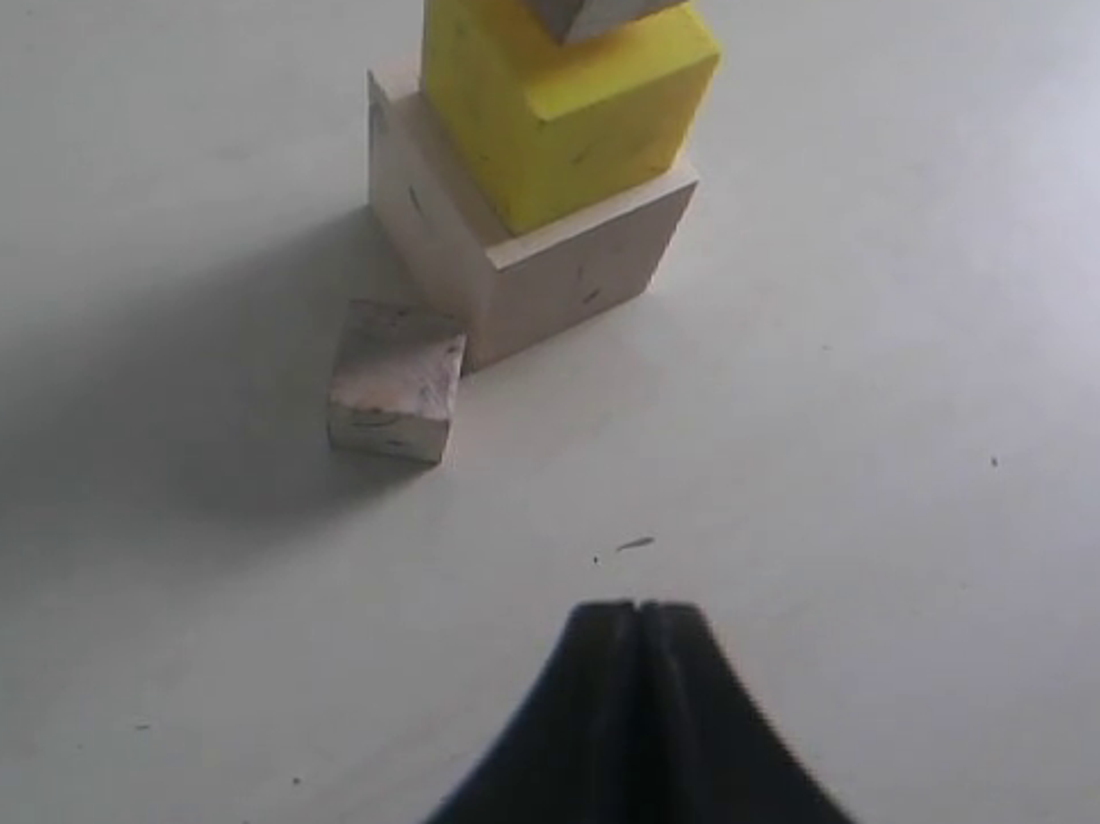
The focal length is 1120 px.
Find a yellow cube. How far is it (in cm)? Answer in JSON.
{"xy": [556, 126], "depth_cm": 29.8}
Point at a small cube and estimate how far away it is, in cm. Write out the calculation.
Location: (399, 358)
Edges: (381, 453), (409, 308)
Size in pixels = √((409 − 381)² + (453 − 308)²) = 148 px
Actual size ≈ 5.1 cm
Distance = focal length × actual size ÷ size in pixels = 1120 × 5.1 ÷ 148 = 38.6 cm
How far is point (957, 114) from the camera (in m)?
0.509
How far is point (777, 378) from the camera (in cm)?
43.5
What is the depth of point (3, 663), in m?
0.338
